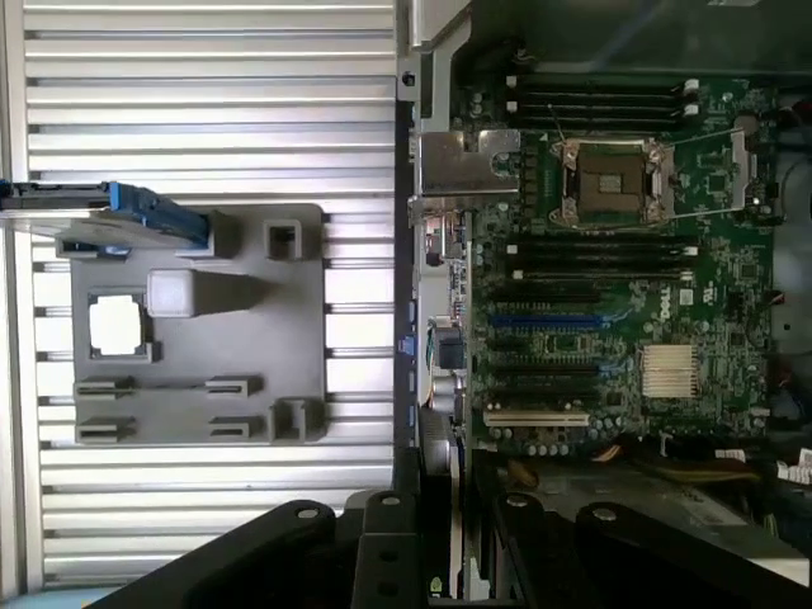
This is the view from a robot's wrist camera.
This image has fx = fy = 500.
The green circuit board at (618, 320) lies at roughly 418 mm from the camera.
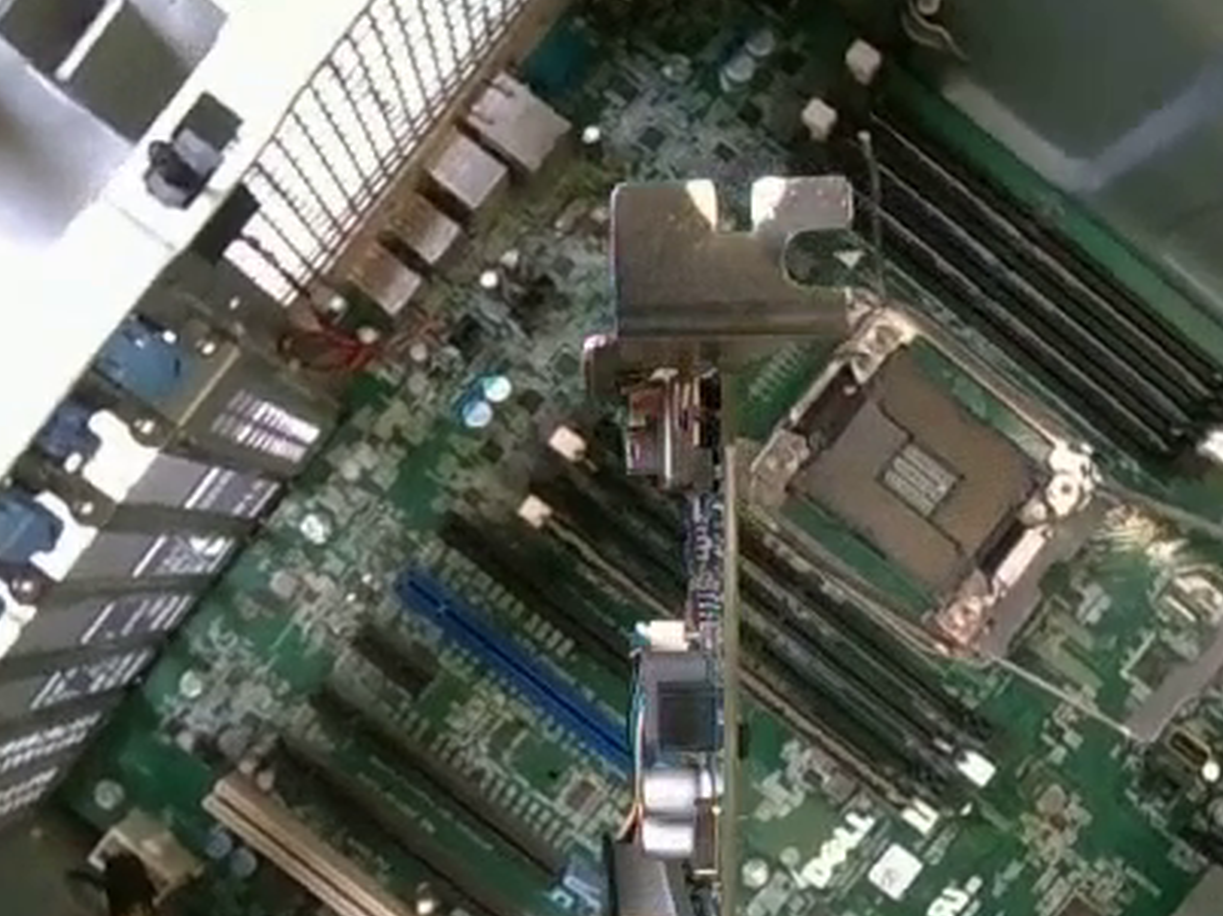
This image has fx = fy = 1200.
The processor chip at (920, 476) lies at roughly 347 mm from the camera.
